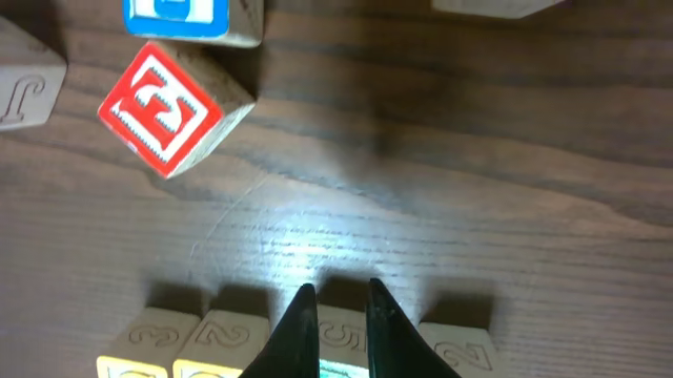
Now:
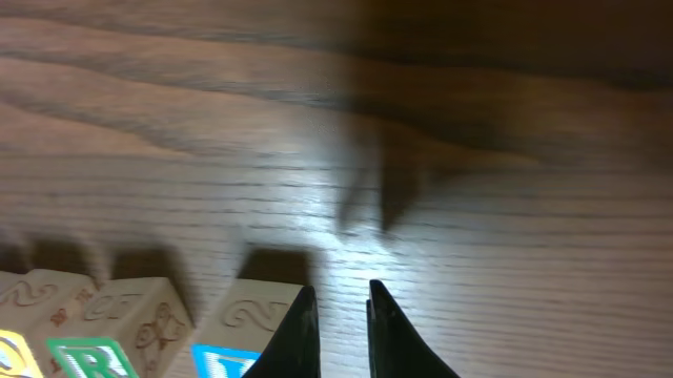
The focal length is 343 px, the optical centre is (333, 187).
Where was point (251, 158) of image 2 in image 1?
[468, 222]
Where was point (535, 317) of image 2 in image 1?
out of view
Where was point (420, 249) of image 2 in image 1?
[592, 300]
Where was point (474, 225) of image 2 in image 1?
[642, 282]
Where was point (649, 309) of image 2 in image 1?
out of view
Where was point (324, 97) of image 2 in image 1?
[543, 180]
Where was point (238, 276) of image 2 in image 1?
[421, 321]
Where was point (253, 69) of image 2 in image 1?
[490, 156]
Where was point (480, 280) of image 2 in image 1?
[638, 328]
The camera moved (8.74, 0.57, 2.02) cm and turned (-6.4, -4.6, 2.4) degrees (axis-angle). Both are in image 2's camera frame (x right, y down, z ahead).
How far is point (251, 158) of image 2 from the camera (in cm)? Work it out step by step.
Same point in image 1: (468, 222)
Lens distortion: small
With the camera's turn undone = (468, 222) rotated by (6.4, 4.6, -2.4) degrees = (501, 178)
Disparity in x = 501 - 251 = 250 px
Pixels from centre = 501 - 333 = 168 px
Depth = (focal length * move right - pixels from centre * move ahead) / disparity = (343 * 8.74 - 168 * 2.02) / 250 = (2997.82 - 339.36) / 250 = 2658.46 / 250 = 10.6 cm
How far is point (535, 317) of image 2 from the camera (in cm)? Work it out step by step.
Same point in image 1: out of view, so can't triangulate
Depth ~ 11.2 cm
